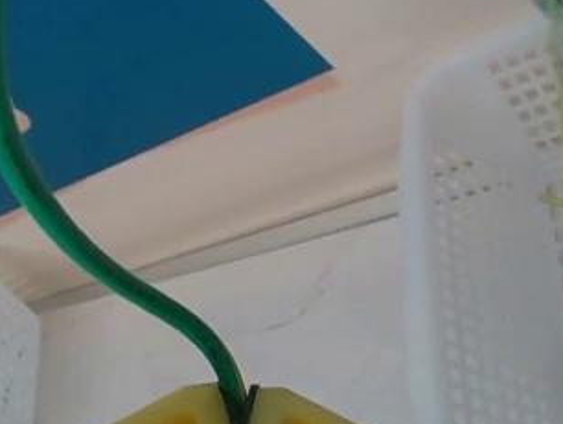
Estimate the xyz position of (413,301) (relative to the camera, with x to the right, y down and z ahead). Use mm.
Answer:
(66, 45, 376)

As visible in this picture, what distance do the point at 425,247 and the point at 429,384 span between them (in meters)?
0.07

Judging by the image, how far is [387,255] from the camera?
52.8 cm

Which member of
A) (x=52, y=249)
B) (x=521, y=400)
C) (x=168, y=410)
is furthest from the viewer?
(x=52, y=249)

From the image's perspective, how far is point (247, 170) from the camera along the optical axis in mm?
559

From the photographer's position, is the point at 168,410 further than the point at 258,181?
No

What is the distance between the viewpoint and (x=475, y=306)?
39.5 centimetres

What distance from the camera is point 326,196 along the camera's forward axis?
580 millimetres

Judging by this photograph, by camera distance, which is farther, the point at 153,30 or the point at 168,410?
the point at 153,30

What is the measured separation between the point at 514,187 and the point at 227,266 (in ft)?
0.85

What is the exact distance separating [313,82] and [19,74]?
0.20 meters

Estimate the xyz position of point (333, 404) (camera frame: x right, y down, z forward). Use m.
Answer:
(0.035, 0.130, 0.502)

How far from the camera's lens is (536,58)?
0.41 meters

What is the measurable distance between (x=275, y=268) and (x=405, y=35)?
0.23 m

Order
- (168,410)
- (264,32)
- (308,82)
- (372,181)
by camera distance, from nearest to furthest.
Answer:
(168,410), (264,32), (308,82), (372,181)

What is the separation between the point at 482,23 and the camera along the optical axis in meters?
0.41

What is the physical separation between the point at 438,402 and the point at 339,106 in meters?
0.21

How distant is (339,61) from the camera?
0.45m

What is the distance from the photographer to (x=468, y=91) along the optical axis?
0.43 meters

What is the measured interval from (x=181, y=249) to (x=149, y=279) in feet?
0.14

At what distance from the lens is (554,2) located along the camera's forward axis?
1.293ft

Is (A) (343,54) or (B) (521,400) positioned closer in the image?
(B) (521,400)

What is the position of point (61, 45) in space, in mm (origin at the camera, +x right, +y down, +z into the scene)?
(-138, -104, 440)
